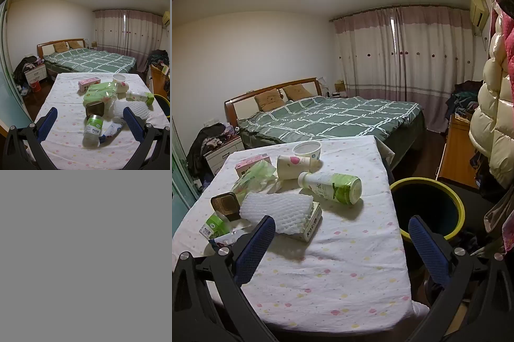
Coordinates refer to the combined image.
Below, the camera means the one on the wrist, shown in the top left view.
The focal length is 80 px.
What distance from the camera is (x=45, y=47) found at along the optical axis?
192.6 centimetres

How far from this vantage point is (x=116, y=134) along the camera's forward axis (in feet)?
0.71

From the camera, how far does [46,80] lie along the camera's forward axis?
6.634 feet

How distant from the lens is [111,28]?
8.382 ft

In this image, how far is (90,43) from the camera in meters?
3.34

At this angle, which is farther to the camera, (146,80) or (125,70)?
(146,80)

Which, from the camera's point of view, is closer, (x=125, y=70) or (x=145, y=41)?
(x=125, y=70)

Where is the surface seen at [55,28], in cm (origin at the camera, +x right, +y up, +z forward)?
(-96.7, 176.8, 194.1)

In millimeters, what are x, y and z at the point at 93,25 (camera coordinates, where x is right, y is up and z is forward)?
(364, 2752, 2981)

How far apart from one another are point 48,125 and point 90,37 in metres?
3.80

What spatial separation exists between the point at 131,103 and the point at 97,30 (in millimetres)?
3686

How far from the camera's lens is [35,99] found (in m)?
1.42

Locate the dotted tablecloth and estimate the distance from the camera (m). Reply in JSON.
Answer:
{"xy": [66, 141], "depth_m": 0.206}

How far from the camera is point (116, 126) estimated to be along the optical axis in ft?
0.74

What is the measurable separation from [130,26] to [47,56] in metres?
3.06

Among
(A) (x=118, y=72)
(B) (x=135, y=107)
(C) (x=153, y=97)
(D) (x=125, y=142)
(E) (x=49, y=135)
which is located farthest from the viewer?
(A) (x=118, y=72)

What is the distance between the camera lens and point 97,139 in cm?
20.9

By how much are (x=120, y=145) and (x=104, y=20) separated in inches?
150.12
